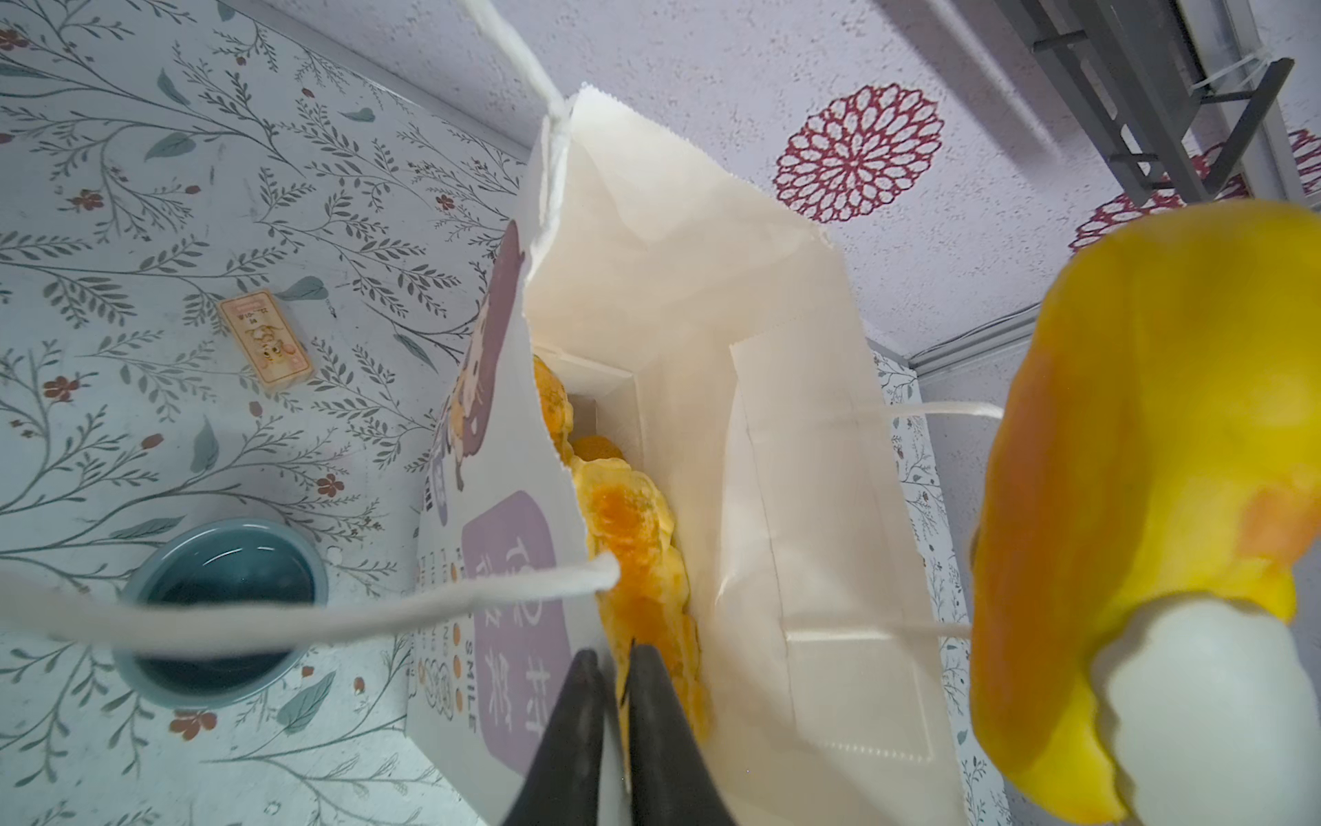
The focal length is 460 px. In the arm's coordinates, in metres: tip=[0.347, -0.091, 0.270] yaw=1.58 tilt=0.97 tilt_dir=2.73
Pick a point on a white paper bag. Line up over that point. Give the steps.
White paper bag: at (667, 285)
Spot straight below the gripper: (618, 675)
Offset right in the picture ≈ 0.054 m
Offset up in the picture ≈ 0.139 m
Picture right, in the arm's axes = (cos(yaw), sin(yaw)) = (cos(1.58), sin(1.58)) = (-0.009, 1.000)
Picture up, in the arm's axes = (-sin(yaw), cos(yaw)) = (-1.000, -0.009)
Move = offset right × picture right + offset up × picture up = 0.054 × (-0.009, 1.000) + 0.139 × (-1.000, -0.009) = (-0.139, 0.053) m
New position = tip + move = (0.347, -0.091) + (-0.139, 0.053) = (0.208, -0.038) m
Length of the move = √((-0.139)² + 0.053²) = 0.149 m
Lined up to begin with (within 0.02 m)? 0.149 ≥ 0.02, so no
